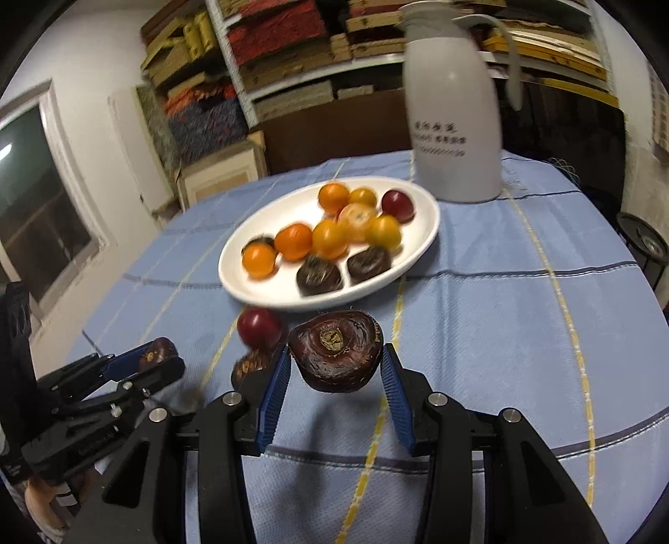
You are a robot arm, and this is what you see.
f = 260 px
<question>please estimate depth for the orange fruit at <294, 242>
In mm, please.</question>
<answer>265mm</answer>
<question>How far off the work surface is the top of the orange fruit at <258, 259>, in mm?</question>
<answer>40mm</answer>
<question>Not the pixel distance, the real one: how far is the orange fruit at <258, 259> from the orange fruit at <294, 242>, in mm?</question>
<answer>42mm</answer>
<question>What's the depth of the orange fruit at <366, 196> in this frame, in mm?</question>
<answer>305mm</answer>
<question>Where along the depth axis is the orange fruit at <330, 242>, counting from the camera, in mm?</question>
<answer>255mm</answer>
